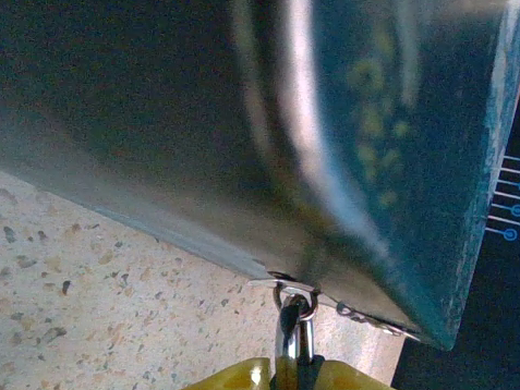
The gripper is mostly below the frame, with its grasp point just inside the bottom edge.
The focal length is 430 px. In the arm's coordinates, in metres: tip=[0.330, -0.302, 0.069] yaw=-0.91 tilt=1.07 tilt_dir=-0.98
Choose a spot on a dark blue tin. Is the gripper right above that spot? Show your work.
Dark blue tin: pixel (265, 111)
Where the gripper would land: (114, 303)
Gap right in the image ~ -0.017 m (measured parallel to the ground, though from here the point appears right of the landing spot)
Gap up in the image ~ 0.066 m
Image right, in the arm's axes = (cos(yaw), sin(yaw)) = (cos(-0.91), sin(-0.91)) = (0.614, -0.790)
Image up, in the arm's axes = (-sin(yaw), cos(yaw)) = (0.790, 0.614)
Move = gap right * image right + gap up * image up = -0.017 * (0.614, -0.790) + 0.066 * (0.790, 0.614) = (0.042, 0.054) m
Target = tip + move = (0.330, -0.302) + (0.042, 0.054) = (0.372, -0.248) m
Length of the move = sqrt(0.042**2 + 0.054**2) = 0.068 m
Lined up (within 0.02 m)? 0.068 >= 0.02, so no
